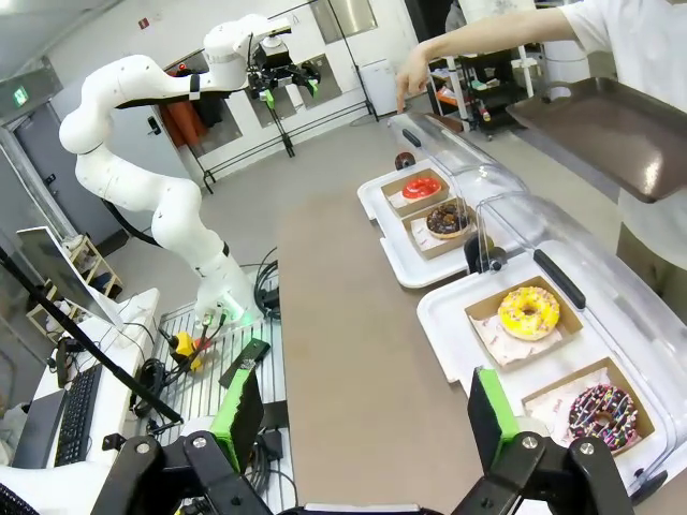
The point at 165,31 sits 327 centimeters from the camera.
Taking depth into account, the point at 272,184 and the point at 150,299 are 255 centimeters apart.
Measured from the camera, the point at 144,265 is 341 centimeters away.
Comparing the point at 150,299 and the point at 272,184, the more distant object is the point at 272,184.
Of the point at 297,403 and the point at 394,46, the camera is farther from the point at 394,46.
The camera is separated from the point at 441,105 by 351 centimeters.
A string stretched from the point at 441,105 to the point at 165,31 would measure 298 centimeters.
